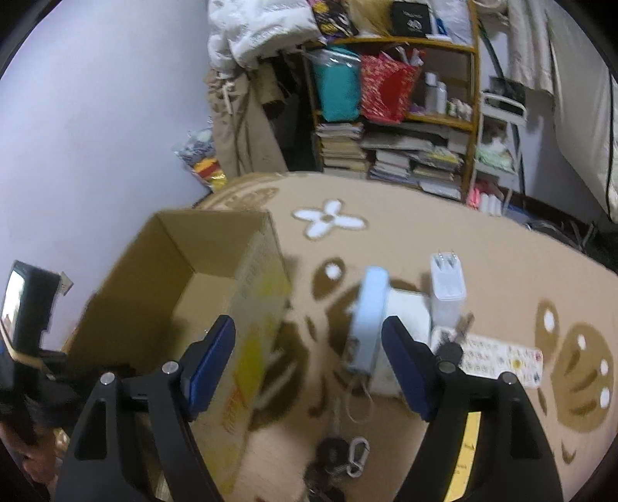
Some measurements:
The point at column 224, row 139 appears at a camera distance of 0.937 m.
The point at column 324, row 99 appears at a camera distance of 0.802 m.
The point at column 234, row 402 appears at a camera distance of 0.147 m.
